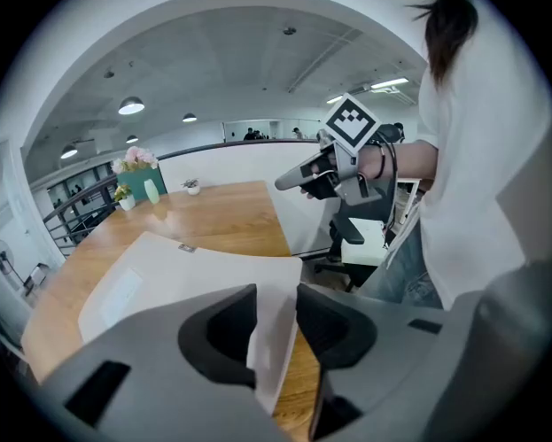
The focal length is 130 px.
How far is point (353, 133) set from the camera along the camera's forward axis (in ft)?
0.469

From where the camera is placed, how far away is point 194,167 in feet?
2.112

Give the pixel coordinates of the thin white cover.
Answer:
(172, 278)

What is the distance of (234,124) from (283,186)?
590.1 centimetres

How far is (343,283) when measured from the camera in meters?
1.044

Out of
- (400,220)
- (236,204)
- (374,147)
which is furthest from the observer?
(400,220)

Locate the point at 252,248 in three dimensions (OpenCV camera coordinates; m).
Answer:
(-0.054, 0.064, 0.304)

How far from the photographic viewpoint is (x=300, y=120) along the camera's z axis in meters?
4.480

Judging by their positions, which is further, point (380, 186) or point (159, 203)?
point (380, 186)

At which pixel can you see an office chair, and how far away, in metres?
[373, 210], 0.774 metres

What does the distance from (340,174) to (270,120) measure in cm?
579.8

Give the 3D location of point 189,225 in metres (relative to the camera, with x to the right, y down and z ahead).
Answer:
(-0.280, 0.015, 0.387)

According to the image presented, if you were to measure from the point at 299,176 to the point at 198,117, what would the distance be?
20.097 feet

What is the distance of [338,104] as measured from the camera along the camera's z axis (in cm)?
13.4

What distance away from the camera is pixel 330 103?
426.1 centimetres

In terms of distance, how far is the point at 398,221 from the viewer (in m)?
1.639

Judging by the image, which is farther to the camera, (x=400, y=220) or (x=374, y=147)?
(x=400, y=220)

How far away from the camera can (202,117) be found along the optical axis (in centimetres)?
393.2

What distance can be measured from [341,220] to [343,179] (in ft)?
1.656
